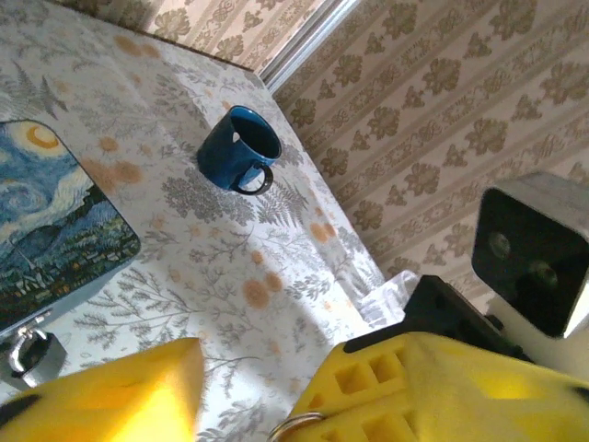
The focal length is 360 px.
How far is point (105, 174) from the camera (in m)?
0.375
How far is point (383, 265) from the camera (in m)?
0.770
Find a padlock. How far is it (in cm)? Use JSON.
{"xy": [35, 359], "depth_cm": 22.8}
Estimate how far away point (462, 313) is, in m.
0.150
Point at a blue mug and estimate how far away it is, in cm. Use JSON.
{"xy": [240, 149], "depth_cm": 44.5}
